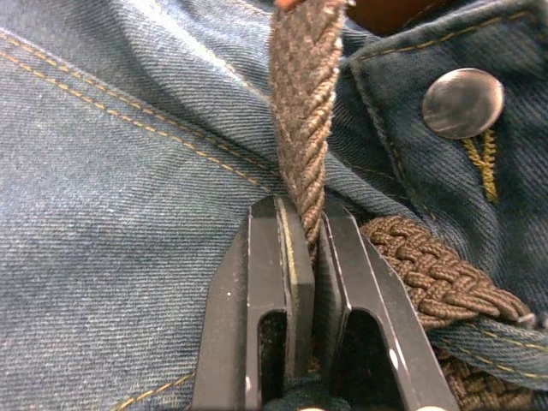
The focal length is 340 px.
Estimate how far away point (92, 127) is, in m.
0.099
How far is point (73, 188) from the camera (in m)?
0.091
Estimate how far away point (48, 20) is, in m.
0.110
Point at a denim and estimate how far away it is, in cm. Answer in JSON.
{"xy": [138, 137], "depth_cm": 10.0}
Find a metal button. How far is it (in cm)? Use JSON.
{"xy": [463, 103], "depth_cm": 8.0}
